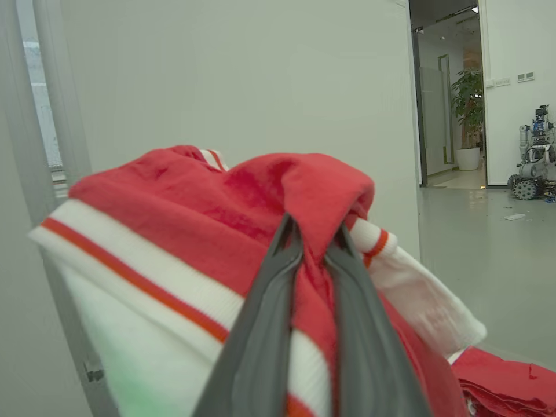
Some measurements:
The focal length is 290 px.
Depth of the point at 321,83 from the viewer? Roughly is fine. 26 inches.
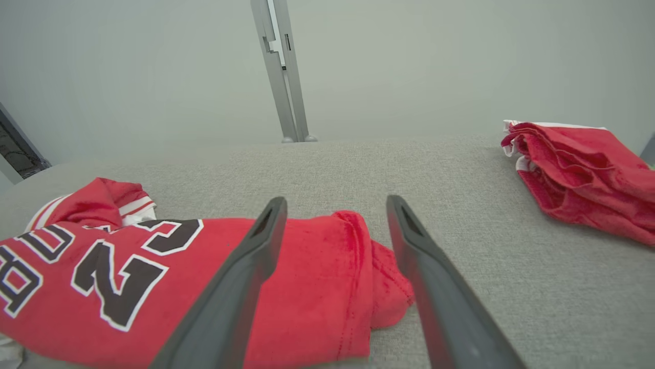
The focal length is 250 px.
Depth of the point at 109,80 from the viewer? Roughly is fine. 28 inches.
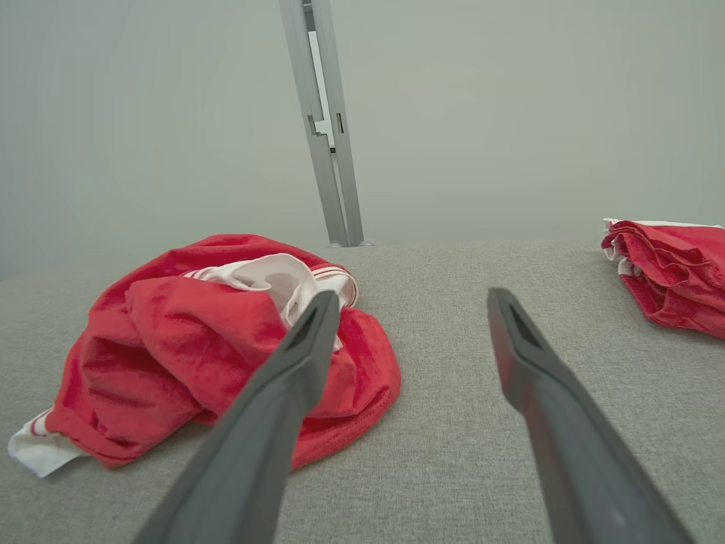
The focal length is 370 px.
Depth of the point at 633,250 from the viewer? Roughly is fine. 12 inches.
